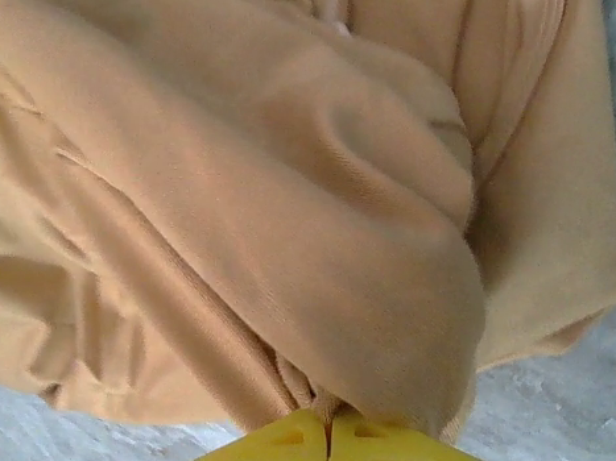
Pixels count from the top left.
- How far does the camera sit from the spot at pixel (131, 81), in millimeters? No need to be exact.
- 107 mm.
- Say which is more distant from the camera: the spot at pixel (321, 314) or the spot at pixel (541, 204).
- The spot at pixel (541, 204) is more distant.
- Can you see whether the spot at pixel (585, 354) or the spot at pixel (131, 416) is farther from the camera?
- My answer is the spot at pixel (131, 416).
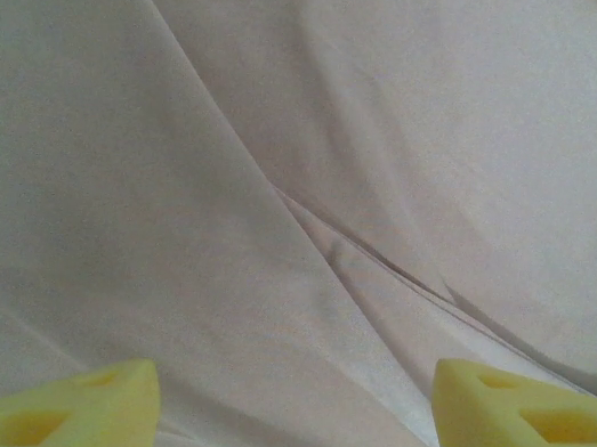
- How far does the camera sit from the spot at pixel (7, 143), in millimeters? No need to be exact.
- 102 mm.
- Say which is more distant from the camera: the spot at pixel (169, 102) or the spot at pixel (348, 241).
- The spot at pixel (348, 241) is more distant.
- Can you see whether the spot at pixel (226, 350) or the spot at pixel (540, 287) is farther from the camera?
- My answer is the spot at pixel (540, 287).
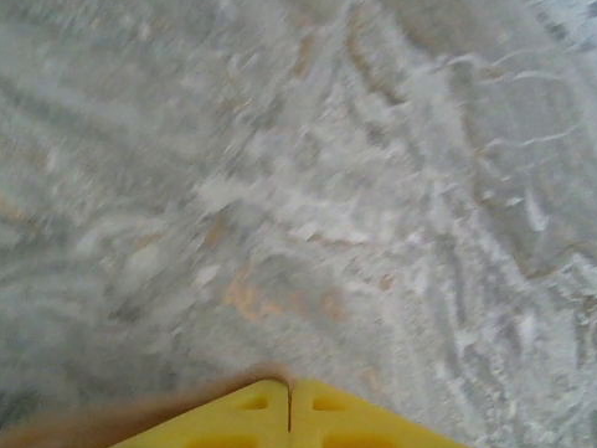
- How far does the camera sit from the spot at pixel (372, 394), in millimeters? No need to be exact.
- 232 mm.
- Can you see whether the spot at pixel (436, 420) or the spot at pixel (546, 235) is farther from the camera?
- My answer is the spot at pixel (546, 235).
